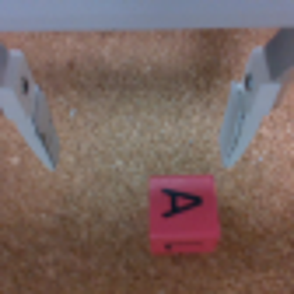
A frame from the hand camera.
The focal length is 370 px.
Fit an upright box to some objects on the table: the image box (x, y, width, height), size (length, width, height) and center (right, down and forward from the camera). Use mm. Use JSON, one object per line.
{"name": "red letter cube", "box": [150, 175, 70, 81], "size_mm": [35, 34, 36], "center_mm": [19, 39, 206]}

